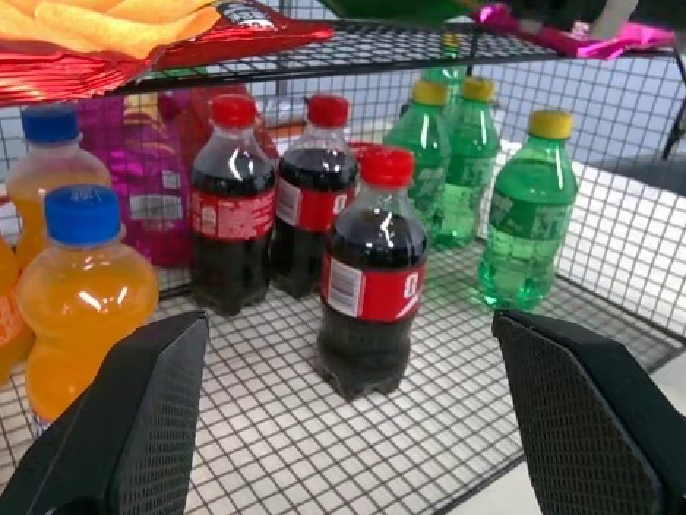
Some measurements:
1. The surface at (x=119, y=318) is how far from the camera? I need it in centimeters. Answer in JSON.
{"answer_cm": 22.9}
2. Give me the range from the camera to the surface at (x=546, y=328). I need it in centimeters. Answer in JSON.
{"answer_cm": 9.0}
3. Depth ordering question: the surface at (x=322, y=446) in front of the surface at (x=249, y=316) relative to the camera? Answer in JSON.
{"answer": true}
4. Say the depth of the surface at (x=385, y=384). I need it in centimeters. Answer in JSON.
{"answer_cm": 35.8}
5. Say how far the surface at (x=51, y=185) is from the surface at (x=119, y=318). I need it in centimeters. Answer in JSON.
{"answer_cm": 11.2}
6. Find the distance between the surface at (x=354, y=321) and the camera. I need it in centimeters. Answer in JSON.
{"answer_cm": 32.8}
7. depth of the surface at (x=51, y=185)
I need it in centimeters. Answer in JSON.
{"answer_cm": 29.6}
